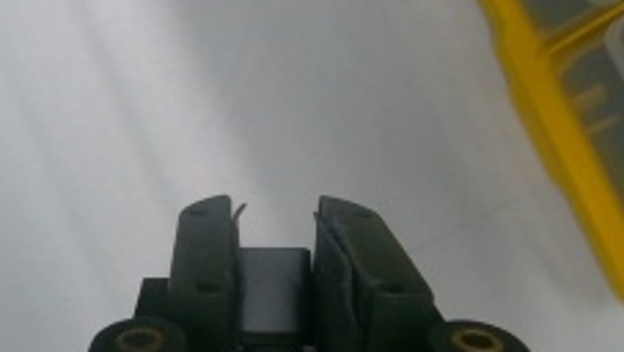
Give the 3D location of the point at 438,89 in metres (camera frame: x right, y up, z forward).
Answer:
(0.065, 0.045, 0.333)

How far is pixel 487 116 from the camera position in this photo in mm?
334

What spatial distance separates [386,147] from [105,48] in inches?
6.28

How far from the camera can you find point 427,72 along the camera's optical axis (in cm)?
33.3

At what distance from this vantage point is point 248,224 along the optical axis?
318mm

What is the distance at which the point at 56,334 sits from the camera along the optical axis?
0.989 feet

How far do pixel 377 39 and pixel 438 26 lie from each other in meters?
0.032

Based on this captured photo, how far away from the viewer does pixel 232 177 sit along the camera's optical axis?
1.046 ft

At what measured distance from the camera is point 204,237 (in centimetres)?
9.0

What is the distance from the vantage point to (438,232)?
1.071ft

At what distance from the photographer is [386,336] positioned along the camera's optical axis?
2.97 inches

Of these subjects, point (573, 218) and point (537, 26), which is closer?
point (537, 26)

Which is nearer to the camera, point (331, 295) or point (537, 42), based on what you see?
point (331, 295)

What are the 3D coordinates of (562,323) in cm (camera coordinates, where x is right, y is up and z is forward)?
(13.0, -7.8, 32.7)

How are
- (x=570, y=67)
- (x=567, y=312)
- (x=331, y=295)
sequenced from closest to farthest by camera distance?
(x=331, y=295) → (x=570, y=67) → (x=567, y=312)

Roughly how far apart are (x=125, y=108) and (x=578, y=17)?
0.216m

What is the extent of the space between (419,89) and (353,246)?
0.839ft

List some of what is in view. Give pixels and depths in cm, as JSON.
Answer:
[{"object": "small dark adapter", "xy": [276, 298], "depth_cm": 9.5}]
